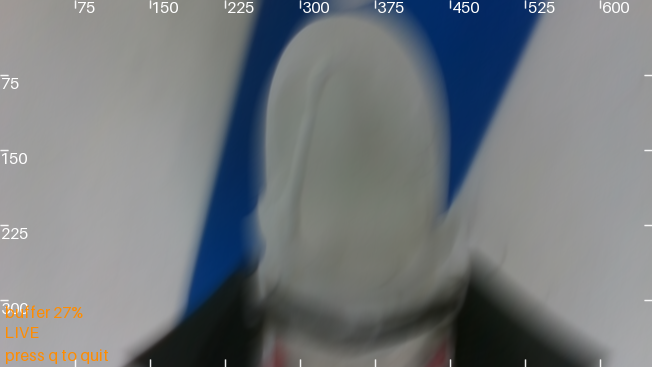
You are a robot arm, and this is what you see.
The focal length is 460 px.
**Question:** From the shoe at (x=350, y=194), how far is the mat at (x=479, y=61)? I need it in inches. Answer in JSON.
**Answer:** {"value_in": 3.4}

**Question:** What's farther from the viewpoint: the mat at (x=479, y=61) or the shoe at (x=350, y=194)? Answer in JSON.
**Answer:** {"value": "mat"}

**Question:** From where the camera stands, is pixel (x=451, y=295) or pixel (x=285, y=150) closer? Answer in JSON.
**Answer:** {"value": "pixel (x=451, y=295)"}

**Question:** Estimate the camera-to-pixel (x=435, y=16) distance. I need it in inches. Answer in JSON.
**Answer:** {"value_in": 6.6}

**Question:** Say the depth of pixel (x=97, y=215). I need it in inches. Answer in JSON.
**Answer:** {"value_in": 7.6}

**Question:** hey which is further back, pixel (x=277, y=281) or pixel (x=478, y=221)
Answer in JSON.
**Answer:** {"value": "pixel (x=478, y=221)"}

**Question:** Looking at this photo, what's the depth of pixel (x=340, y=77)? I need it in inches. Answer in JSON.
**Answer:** {"value_in": 4.7}

